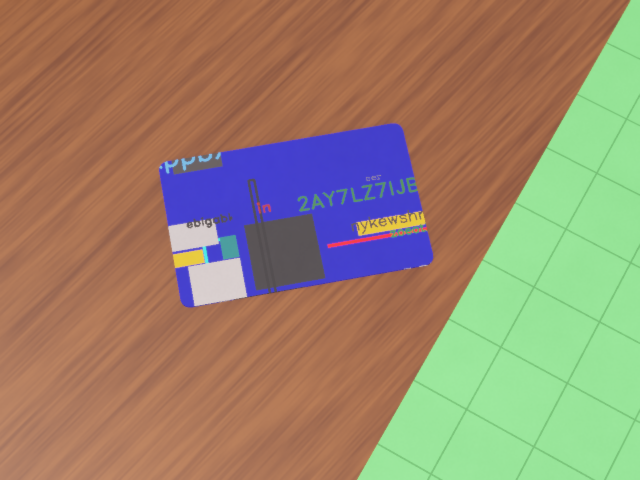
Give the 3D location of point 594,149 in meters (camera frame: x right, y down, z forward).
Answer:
(0.096, -0.032, 0.471)

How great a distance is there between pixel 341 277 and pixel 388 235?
0.022m

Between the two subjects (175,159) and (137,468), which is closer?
(137,468)

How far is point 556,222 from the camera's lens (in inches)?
18.11

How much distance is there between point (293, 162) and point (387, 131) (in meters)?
0.035

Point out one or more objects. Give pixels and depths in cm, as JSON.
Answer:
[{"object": "card", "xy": [293, 215], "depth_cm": 45.9}]

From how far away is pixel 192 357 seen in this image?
441 millimetres

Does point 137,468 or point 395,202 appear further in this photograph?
point 395,202

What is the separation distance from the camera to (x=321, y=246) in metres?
0.455

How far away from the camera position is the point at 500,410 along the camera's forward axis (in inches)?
17.14

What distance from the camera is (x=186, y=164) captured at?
46.6 cm

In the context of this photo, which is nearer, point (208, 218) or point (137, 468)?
point (137, 468)

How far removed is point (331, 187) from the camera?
46.3cm

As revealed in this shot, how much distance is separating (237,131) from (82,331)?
0.290ft

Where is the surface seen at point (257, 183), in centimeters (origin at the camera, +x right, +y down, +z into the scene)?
(-2.1, -1.9, 46.3)

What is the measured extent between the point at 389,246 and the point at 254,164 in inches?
2.17

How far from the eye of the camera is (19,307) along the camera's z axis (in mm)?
446

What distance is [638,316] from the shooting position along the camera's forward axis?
0.448 m
